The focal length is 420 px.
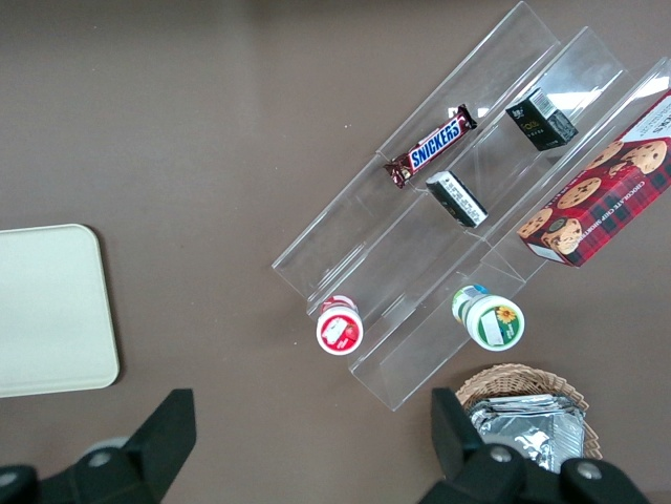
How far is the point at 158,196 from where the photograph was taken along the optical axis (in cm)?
61.1

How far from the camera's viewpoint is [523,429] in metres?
0.593

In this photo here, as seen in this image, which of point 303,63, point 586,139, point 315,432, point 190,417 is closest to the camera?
point 190,417

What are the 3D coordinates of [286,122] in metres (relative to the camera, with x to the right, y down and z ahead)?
(-0.080, -0.183, 0.600)

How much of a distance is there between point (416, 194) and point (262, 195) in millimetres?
225

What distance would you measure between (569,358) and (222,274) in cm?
54.9

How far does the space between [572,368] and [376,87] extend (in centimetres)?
52.2

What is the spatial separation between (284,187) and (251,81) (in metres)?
0.155

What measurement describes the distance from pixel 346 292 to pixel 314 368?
0.428 feet

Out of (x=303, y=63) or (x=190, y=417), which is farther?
(x=303, y=63)

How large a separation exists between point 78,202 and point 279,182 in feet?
0.958

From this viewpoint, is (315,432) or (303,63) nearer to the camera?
(303,63)

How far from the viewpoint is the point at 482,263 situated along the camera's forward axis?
0.503 meters

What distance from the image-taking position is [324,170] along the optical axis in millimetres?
609

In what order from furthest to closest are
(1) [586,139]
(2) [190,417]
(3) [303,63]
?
(3) [303,63], (1) [586,139], (2) [190,417]

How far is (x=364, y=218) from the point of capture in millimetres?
615

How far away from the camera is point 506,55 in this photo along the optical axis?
0.589 metres

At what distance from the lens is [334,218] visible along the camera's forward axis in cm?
61.4

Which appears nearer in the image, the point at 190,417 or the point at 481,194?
the point at 190,417

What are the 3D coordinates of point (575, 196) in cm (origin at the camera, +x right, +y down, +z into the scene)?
(23.1, -5.2, 41.5)

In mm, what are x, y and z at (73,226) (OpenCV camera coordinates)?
(-388, -33, 607)

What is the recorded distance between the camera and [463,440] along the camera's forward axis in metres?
0.108

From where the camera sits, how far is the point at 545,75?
1.830 feet
